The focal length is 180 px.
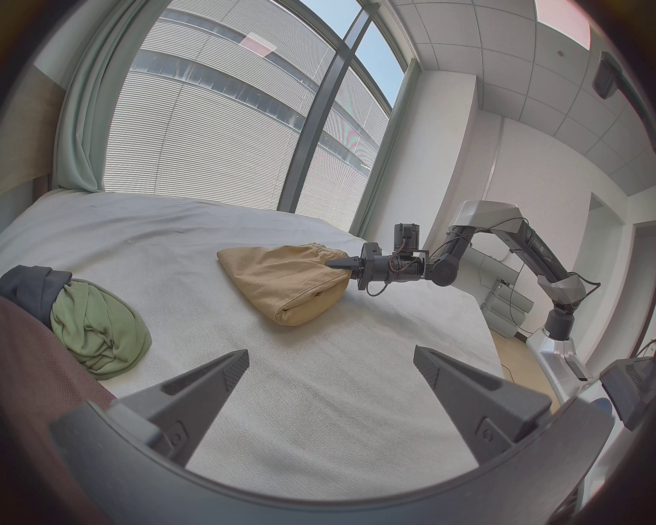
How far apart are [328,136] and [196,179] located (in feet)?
3.683

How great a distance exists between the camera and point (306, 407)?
0.505ft

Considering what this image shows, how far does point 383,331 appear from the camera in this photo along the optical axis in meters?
0.328

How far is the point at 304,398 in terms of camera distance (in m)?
0.163

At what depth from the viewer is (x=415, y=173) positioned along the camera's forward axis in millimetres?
1764

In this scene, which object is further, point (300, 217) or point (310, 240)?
point (300, 217)

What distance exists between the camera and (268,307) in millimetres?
236

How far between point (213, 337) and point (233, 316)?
0.048 meters

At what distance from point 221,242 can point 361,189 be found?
1912mm

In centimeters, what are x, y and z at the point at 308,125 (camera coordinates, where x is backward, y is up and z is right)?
(-121.0, 111.5, -15.4)

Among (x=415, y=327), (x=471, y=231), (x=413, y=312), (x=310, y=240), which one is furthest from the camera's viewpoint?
(x=310, y=240)

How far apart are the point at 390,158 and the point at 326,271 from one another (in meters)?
2.087

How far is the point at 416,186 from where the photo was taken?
5.852 feet

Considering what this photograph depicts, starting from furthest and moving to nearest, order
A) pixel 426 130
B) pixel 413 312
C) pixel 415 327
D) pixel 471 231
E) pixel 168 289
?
pixel 426 130
pixel 413 312
pixel 415 327
pixel 471 231
pixel 168 289

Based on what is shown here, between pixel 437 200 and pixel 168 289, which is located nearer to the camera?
pixel 168 289

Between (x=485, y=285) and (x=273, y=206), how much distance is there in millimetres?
2817

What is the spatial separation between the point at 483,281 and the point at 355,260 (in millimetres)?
2659

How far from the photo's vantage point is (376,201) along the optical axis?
6.644ft

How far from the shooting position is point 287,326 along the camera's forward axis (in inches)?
10.12

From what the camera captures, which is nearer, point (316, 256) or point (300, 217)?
point (316, 256)

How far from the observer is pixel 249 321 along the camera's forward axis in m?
0.235

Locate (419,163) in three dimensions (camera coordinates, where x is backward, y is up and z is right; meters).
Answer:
(-1.723, 1.130, 1.041)

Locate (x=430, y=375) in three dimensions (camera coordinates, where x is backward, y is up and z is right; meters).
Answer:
(-0.075, -0.059, 0.053)
